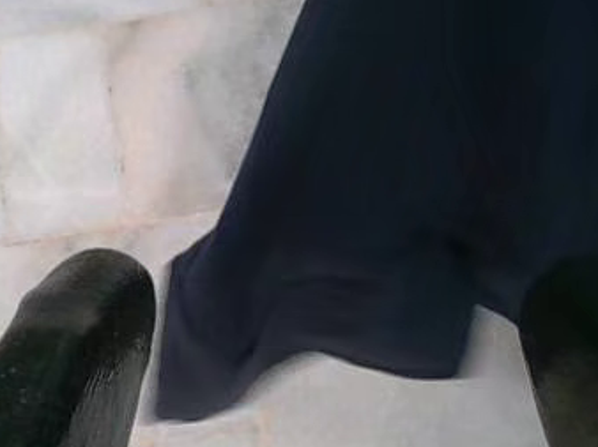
1. camera to point (121, 244) distance pls
Roughly is fine.
779 mm.
2. Depth to point (142, 170), please. Roughly is fine.
798 mm.
3. Find which of point (145, 306) and point (13, 142) lies farther from the camera.
Point (13, 142).
